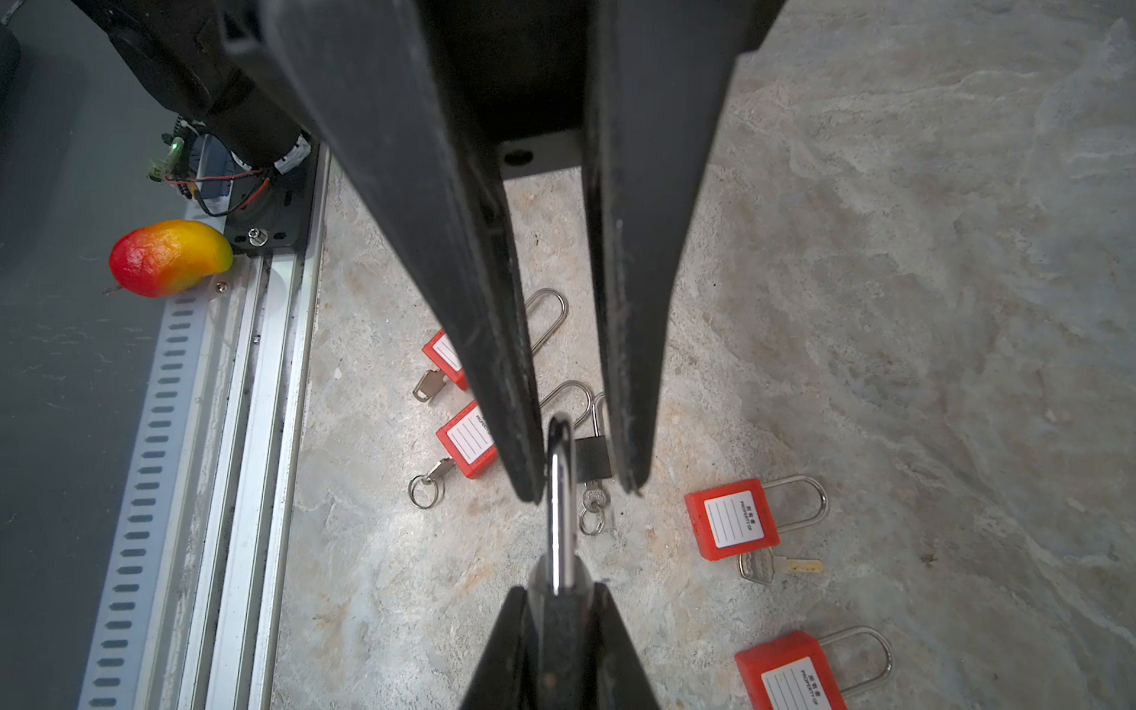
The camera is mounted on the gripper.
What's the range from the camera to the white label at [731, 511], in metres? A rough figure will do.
About 0.25 metres
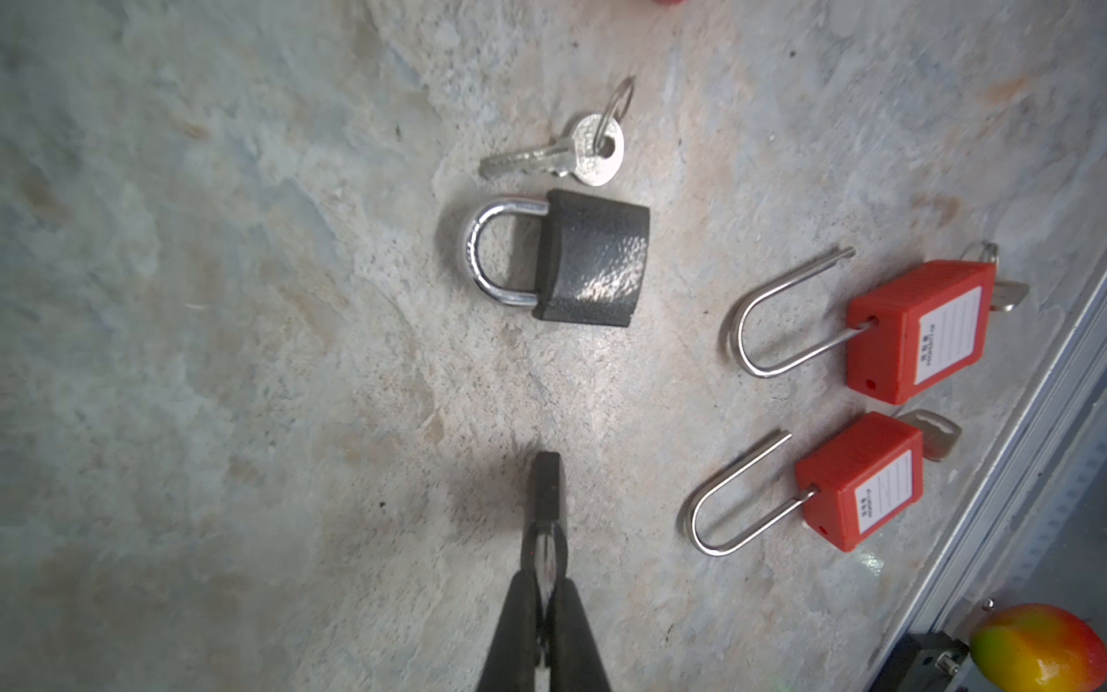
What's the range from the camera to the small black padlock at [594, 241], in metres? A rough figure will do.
About 0.10 metres
